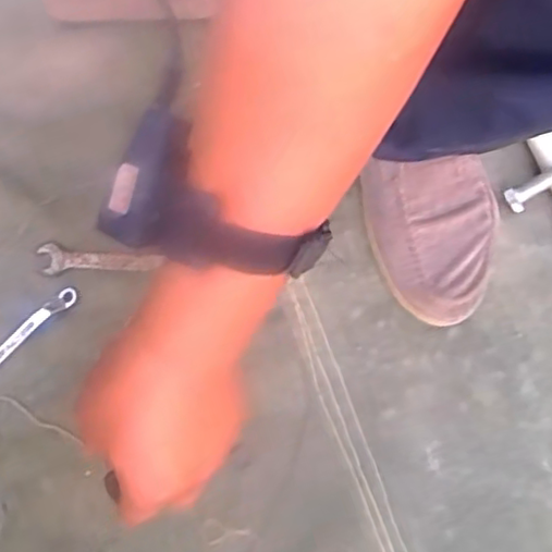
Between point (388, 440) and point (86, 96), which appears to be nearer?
point (388, 440)

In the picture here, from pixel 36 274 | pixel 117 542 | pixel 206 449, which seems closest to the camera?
pixel 206 449

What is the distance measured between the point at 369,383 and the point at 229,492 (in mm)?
129

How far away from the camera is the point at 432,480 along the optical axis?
51.1 centimetres

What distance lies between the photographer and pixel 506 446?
20.35 inches

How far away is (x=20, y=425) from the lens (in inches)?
20.48

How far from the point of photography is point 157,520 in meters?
0.502

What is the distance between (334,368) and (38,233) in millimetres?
264

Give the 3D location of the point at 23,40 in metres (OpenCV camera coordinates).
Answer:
(-0.233, -0.217, 0.627)

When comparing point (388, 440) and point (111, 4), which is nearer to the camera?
point (388, 440)

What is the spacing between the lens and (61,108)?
0.607 m

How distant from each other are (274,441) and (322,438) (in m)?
0.035

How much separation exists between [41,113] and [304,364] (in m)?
0.318

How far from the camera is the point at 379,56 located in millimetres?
248

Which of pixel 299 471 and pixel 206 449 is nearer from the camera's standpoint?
pixel 206 449

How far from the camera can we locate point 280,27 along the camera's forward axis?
251 mm

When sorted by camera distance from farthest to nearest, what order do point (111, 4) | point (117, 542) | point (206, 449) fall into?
point (111, 4) → point (117, 542) → point (206, 449)

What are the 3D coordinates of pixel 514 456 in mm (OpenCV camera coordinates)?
(170, 128, 515)

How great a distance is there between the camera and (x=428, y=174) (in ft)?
1.718

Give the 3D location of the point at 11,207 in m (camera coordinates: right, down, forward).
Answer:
(-0.221, -0.058, 0.577)

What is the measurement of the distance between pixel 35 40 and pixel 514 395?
510mm

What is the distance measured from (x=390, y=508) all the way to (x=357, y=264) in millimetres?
181

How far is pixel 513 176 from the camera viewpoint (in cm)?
59.2
